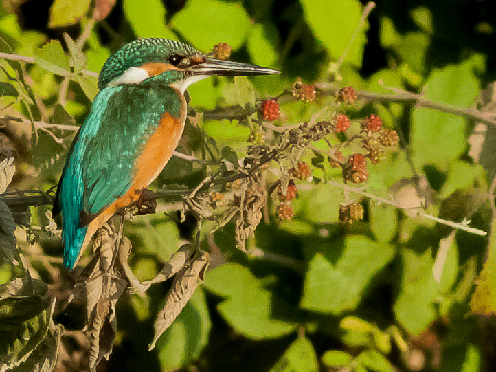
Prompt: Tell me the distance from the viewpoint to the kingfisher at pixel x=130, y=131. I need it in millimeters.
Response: The kingfisher at pixel x=130, y=131 sits about 279 mm away.

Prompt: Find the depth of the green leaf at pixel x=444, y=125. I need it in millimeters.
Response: That's 347 mm.

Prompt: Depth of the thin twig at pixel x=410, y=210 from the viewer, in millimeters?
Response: The thin twig at pixel x=410, y=210 sits about 288 mm away.

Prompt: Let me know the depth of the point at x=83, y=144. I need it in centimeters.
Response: 27.7 cm.

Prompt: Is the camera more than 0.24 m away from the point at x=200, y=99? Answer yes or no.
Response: yes

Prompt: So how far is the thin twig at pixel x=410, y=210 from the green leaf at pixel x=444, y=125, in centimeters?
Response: 7.0 cm or so.

